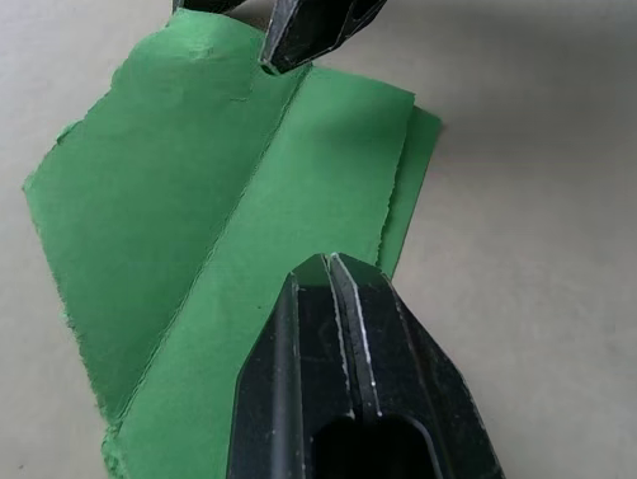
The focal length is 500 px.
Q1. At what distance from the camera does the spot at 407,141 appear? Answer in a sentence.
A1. The z-distance from the camera to the spot at 407,141 is 0.137 m.

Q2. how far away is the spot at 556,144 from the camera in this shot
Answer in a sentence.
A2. In camera coordinates, the spot at 556,144 has a depth of 0.148 m.

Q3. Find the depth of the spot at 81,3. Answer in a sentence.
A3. The spot at 81,3 has a depth from the camera of 0.150 m.

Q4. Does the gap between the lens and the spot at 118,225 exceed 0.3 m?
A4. No.

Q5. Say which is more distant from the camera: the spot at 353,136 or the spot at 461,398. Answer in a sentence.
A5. Of the spot at 353,136 and the spot at 461,398, the more remote from the camera is the spot at 353,136.

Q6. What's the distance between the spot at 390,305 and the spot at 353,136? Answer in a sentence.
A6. From the spot at 390,305 to the spot at 353,136 it is 0.071 m.

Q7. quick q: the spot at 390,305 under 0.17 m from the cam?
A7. Yes.

